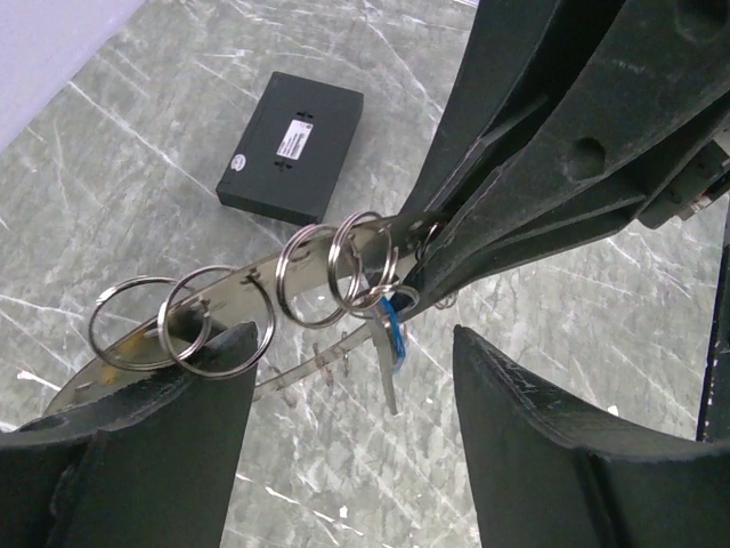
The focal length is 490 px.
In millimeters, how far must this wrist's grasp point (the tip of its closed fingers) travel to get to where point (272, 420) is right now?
283

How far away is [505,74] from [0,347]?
1.547 ft

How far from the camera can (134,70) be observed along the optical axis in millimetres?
547

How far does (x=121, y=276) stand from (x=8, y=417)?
0.460 feet

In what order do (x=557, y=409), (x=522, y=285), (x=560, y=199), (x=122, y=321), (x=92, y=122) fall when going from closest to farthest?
(x=557, y=409), (x=560, y=199), (x=122, y=321), (x=522, y=285), (x=92, y=122)

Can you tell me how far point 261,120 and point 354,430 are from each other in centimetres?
31.2

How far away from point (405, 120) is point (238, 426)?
465 millimetres

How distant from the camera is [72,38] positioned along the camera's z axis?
1.724 feet

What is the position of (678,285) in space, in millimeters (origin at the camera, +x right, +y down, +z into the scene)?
(307, 12, 473)

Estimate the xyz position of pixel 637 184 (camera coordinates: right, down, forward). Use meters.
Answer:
(0.071, -0.023, 0.127)

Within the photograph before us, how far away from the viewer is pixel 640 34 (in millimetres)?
78

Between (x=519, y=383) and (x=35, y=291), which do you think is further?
(x=35, y=291)

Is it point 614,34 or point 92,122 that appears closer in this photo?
point 614,34

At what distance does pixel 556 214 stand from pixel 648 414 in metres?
0.38

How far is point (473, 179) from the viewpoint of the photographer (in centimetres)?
12.3

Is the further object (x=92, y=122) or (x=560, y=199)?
(x=92, y=122)

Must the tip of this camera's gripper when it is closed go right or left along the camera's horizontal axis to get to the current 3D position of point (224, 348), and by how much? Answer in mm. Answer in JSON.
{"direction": "left", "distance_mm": 31}

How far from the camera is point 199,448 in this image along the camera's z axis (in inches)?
3.96

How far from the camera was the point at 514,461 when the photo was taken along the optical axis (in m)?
0.08

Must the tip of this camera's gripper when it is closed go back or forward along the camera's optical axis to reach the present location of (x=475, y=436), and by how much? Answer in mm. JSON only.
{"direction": "back", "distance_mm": 35}

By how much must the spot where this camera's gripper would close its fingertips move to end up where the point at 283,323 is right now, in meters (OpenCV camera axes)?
(-0.068, 0.025, 0.287)

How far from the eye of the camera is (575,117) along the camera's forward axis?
95 millimetres

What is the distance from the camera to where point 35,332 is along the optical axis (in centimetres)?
42.3

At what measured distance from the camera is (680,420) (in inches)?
16.54

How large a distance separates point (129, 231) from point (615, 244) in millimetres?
475

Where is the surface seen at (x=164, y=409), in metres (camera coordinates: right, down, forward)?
(-0.035, 0.023, 0.085)

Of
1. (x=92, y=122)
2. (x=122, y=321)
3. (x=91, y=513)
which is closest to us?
(x=91, y=513)
